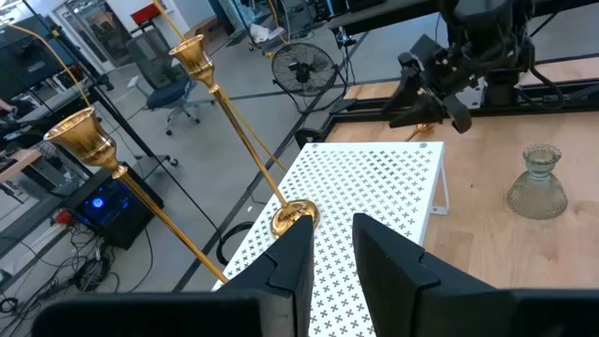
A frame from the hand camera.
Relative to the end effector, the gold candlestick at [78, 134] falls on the left.
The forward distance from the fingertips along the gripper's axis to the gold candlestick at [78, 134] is 8.1 cm.
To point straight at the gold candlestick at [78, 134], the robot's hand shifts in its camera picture up.
